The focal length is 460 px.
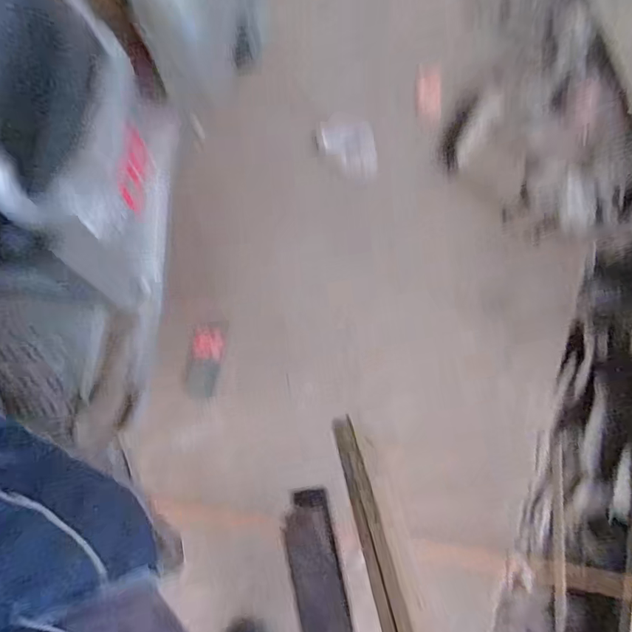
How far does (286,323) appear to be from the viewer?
3.570 ft

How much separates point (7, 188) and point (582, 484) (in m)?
1.186

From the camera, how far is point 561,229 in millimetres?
1114

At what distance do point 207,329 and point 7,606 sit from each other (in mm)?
776

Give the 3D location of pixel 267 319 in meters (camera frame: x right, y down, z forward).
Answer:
(-0.114, 0.008, 1.093)

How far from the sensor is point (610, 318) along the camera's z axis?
1.171 meters

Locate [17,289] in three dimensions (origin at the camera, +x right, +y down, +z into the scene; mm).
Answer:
(-548, -48, 850)

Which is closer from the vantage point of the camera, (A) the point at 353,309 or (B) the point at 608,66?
(A) the point at 353,309

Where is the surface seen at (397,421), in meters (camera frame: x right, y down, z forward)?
(0.187, 0.242, 1.063)

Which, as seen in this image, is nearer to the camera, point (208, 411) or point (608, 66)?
point (208, 411)

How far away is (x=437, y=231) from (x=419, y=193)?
5.14 inches

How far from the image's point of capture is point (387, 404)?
1063 mm

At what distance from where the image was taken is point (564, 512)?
1042 mm

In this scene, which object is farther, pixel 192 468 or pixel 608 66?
pixel 608 66

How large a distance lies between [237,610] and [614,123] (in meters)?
1.471

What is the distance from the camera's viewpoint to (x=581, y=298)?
1.157 metres

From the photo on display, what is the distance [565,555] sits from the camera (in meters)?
1.020

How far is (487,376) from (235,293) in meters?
0.624

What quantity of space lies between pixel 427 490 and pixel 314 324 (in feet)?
1.485

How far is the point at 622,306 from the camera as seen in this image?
3.799 ft

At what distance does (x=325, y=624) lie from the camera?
0.460m
